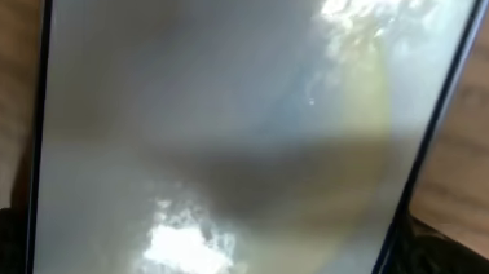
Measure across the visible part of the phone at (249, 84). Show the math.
Actual size ~ 8.6 cm
Edges: (40, 84), (456, 84)
Size in pixels = 456 - 40 = 416 px
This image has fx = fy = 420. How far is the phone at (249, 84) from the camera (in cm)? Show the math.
Depth = focal length * actual size / size in pixels = 420 * 8.6 / 416 = 8.7 cm
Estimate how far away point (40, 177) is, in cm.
9.2
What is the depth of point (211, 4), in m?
0.080
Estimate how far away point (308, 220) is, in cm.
9.4
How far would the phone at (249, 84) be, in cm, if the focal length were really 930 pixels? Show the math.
Depth = focal length * actual size / size in pixels = 930 * 8.6 / 416 = 19.2 cm
